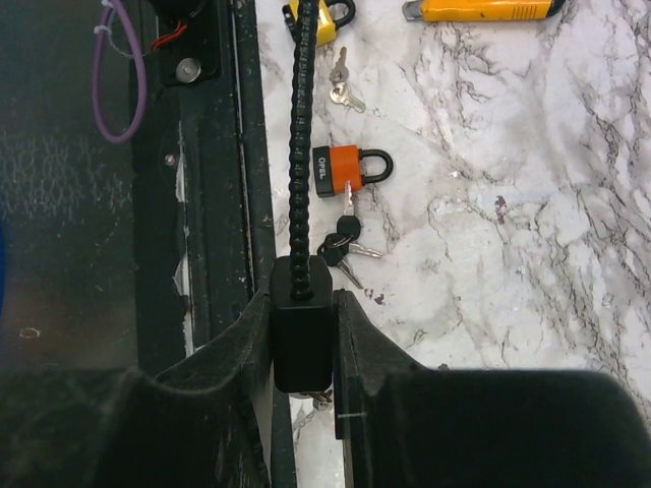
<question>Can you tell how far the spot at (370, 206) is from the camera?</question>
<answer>roughly 14.6 inches</answer>
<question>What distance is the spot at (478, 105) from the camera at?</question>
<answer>roughly 14.3 inches</answer>
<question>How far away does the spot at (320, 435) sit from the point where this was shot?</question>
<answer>roughly 13.8 inches</answer>
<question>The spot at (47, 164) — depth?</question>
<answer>roughly 18.2 inches</answer>
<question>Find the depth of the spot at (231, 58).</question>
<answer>roughly 17.0 inches</answer>
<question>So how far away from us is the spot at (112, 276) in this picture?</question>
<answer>roughly 16.5 inches</answer>
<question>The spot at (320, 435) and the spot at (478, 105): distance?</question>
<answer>roughly 13.0 inches</answer>
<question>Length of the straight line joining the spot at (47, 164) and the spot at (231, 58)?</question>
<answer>roughly 9.8 inches</answer>
